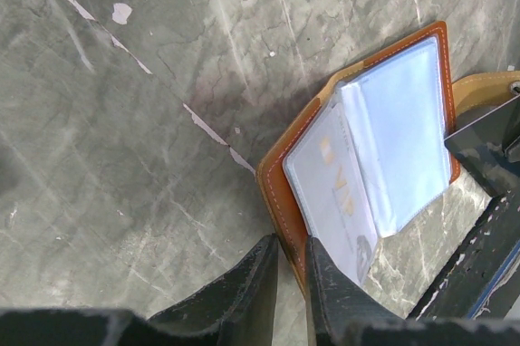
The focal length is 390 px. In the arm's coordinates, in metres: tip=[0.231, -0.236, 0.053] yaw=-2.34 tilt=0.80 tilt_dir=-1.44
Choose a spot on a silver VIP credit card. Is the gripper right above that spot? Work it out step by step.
Silver VIP credit card: at (322, 172)
Spot straight below the gripper: (243, 211)
Gap right in the image ≈ 0.030 m
Gap up in the image ≈ 0.019 m
Image right, in the arm's axes = (cos(yaw), sin(yaw)) = (cos(-2.34), sin(-2.34)) = (-0.696, -0.718)
Image up, in the arm's axes = (-sin(yaw), cos(yaw)) = (0.718, -0.696)
Move = gap right × image right + gap up × image up = 0.030 × (-0.696, -0.718) + 0.019 × (0.718, -0.696) = (-0.007, -0.035) m
Target = tip + move = (0.231, -0.236) + (-0.007, -0.035) = (0.224, -0.271) m
Length of the move = √((-0.007)² + (-0.035)²) = 0.036 m
Lined up (within 0.02 m)? 0.036 ≥ 0.02, so no
